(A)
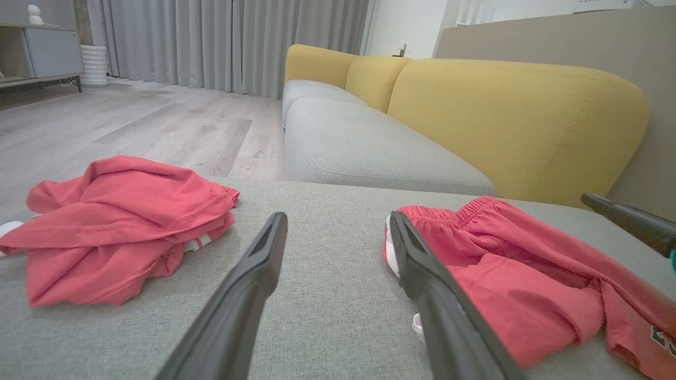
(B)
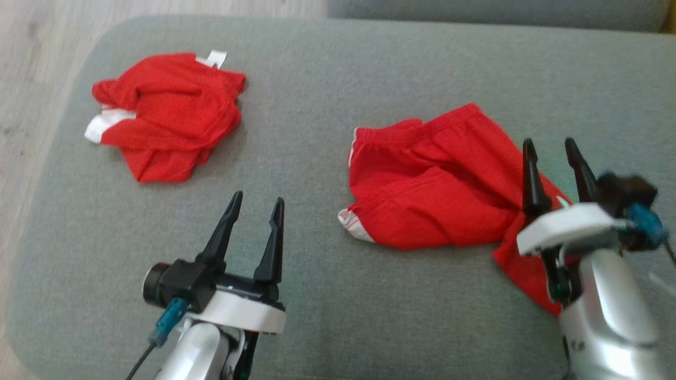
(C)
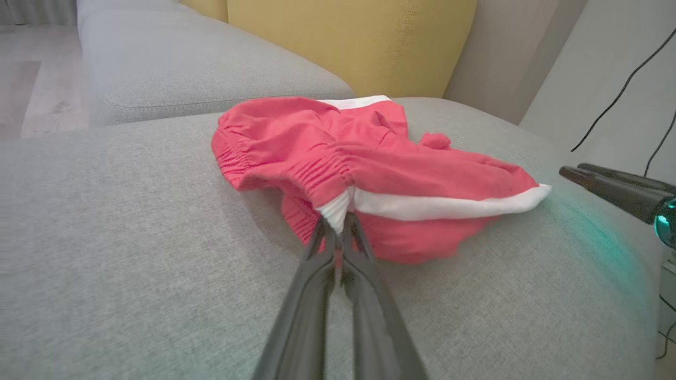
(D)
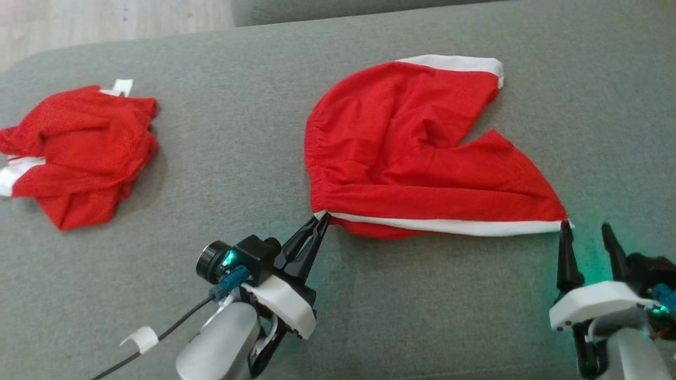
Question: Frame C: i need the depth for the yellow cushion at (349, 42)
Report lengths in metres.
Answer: 0.71

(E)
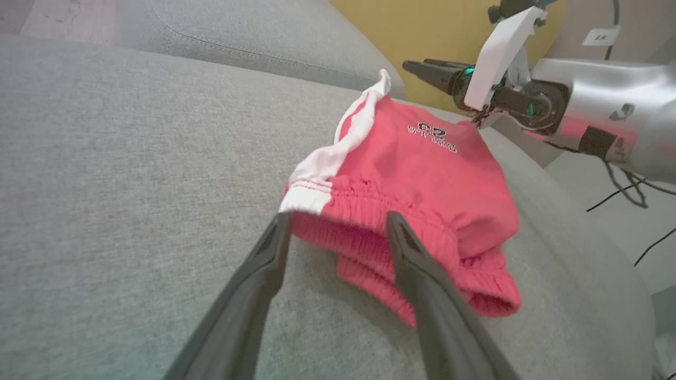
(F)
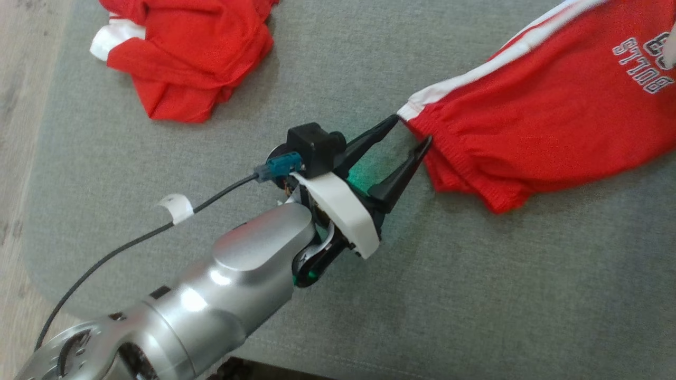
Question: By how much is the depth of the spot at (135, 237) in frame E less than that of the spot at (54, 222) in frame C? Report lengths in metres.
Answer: 0.04

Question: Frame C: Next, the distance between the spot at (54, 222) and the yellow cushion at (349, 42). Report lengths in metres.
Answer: 0.75

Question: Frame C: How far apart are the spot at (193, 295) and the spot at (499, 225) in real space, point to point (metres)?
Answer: 0.24

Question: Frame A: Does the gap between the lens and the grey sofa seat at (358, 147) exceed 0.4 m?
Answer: Yep

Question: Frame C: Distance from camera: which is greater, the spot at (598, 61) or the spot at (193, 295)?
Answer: spot at (598, 61)

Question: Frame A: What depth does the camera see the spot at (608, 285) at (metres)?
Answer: 0.23

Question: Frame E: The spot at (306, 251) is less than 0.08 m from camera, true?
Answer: Nope

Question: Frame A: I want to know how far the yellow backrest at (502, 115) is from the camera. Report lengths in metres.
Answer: 0.79

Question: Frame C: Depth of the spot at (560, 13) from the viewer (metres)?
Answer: 0.64

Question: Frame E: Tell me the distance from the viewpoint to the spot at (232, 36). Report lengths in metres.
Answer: 0.38

